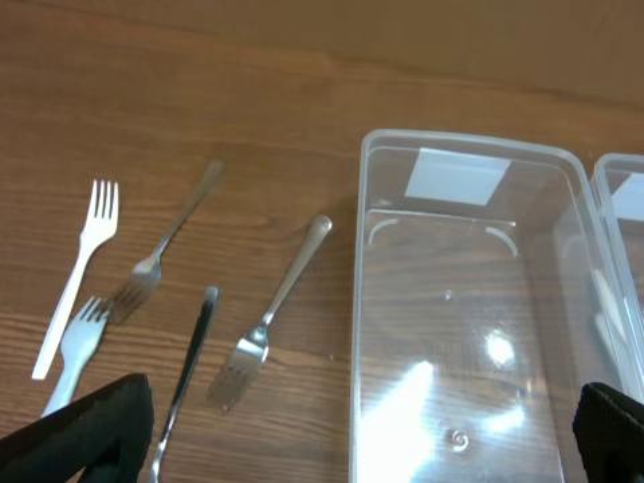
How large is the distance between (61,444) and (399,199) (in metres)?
0.366

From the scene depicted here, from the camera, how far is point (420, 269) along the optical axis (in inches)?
15.63

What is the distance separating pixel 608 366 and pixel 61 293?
1.521 ft

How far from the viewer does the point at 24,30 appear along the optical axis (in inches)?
21.25

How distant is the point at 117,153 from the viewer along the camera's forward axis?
45.2cm

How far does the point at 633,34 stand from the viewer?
0.453m

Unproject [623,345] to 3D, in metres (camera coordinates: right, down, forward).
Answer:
(0.202, 0.070, 0.271)

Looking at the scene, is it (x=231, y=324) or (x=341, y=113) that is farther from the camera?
(x=341, y=113)

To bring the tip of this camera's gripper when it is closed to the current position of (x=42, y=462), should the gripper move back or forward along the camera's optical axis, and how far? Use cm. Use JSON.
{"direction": "back", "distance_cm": 2.6}

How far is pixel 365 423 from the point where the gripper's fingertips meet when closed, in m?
0.257

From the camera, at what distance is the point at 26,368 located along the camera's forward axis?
34.4 cm

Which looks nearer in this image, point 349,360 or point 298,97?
point 349,360

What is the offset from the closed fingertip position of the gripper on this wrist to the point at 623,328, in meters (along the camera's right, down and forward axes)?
(0.195, 0.025, 0.179)

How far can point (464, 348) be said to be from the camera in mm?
360

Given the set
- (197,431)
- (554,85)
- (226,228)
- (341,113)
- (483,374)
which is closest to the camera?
(197,431)

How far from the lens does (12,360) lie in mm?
346

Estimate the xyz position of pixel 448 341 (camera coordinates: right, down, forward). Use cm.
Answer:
(10.9, 8.5, 36.3)

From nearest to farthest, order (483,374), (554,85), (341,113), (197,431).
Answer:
(197,431) < (483,374) < (341,113) < (554,85)

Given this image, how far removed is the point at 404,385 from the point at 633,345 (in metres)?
0.166

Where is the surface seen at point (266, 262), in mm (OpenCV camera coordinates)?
(-48, 18, 396)

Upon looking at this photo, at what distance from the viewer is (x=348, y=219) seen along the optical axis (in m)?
0.423

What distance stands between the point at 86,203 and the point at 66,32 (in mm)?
258

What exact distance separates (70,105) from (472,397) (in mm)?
489

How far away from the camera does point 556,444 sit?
32.2 centimetres

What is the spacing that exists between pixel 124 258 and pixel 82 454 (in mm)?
341

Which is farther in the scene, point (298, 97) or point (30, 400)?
point (298, 97)

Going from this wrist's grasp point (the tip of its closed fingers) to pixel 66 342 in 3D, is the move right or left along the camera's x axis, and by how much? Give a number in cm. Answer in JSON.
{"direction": "left", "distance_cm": 20.2}
